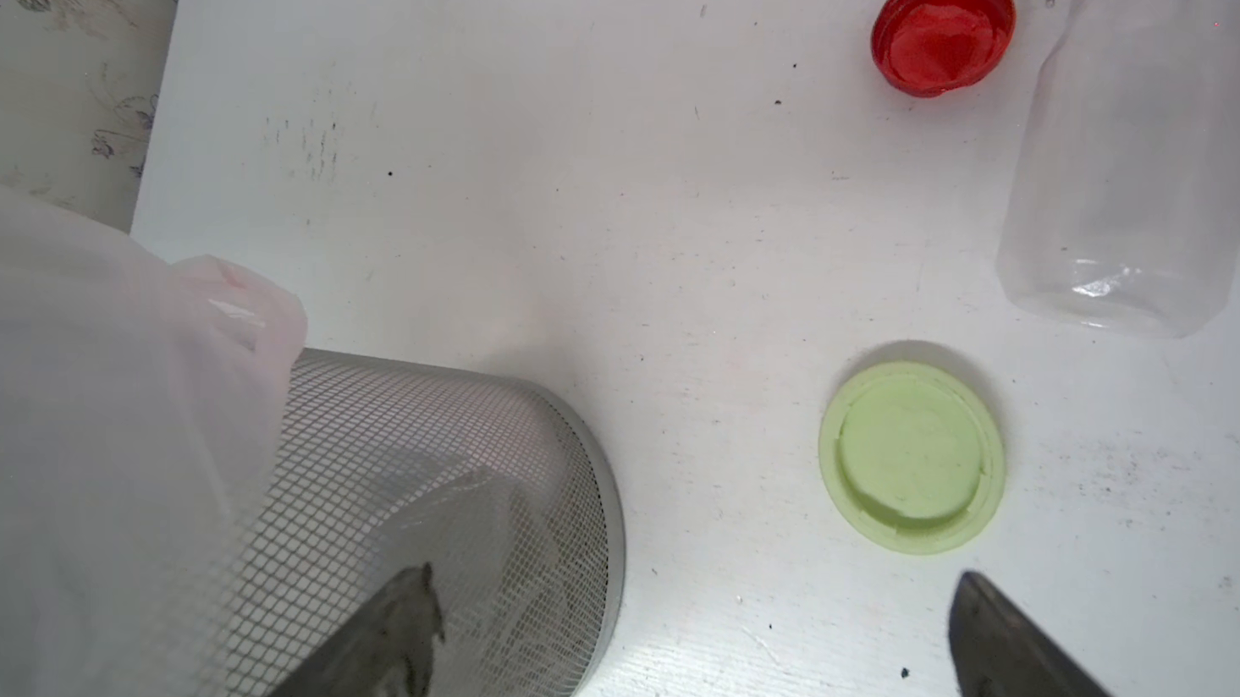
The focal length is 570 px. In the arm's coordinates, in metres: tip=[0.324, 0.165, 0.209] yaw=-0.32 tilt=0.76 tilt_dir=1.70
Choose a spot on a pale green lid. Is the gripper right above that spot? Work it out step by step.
Pale green lid: pixel (911, 458)
Where the gripper would land: (849, 478)
Offset right in the image ≈ 0.028 m
Offset up in the image ≈ 0.010 m
Image right, in the arm's axes = (cos(yaw), sin(yaw)) = (cos(-0.32), sin(-0.32)) = (0.949, -0.315)
Image up, in the arm's axes = (-sin(yaw), cos(yaw)) = (0.315, 0.949)
Move = offset right · image right + offset up · image up = 0.028 · (0.949, -0.315) + 0.010 · (0.315, 0.949) = (0.030, 0.001) m
New position = tip + move = (0.324, 0.165) + (0.030, 0.001) = (0.354, 0.166) m
Length of the move = √(0.030² + 0.001²) = 0.030 m
Lined up (within 0.02 m)? 0.030 ≥ 0.02, so no
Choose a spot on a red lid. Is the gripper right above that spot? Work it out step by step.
Red lid: pixel (945, 30)
Where the gripper would land: (849, 478)
Offset right in the image ≈ 0.058 m
Offset up in the image ≈ 0.207 m
Image right, in the arm's axes = (cos(yaw), sin(yaw)) = (cos(-0.32), sin(-0.32)) = (0.949, -0.315)
Image up, in the arm's axes = (-sin(yaw), cos(yaw)) = (0.315, 0.949)
Move = offset right · image right + offset up · image up = 0.058 · (0.949, -0.315) + 0.207 · (0.315, 0.949) = (0.120, 0.178) m
New position = tip + move = (0.324, 0.165) + (0.120, 0.178) = (0.444, 0.343) m
Length of the move = √(0.120² + 0.178²) = 0.215 m
Lined up (within 0.02 m)? 0.215 ≥ 0.02, so no
